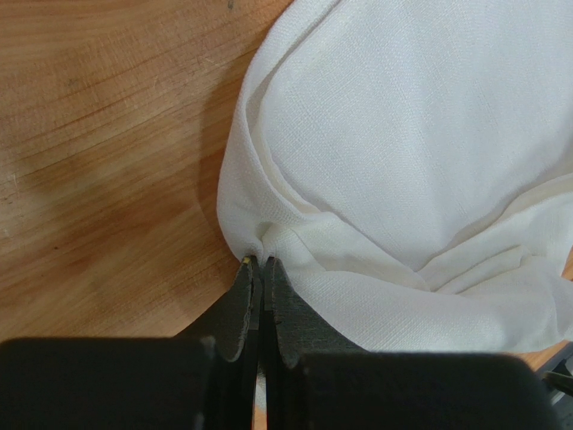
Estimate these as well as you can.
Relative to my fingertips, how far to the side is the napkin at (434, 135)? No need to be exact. Just about 8 cm to the right.
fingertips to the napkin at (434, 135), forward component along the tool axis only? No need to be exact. Close to 6 cm.
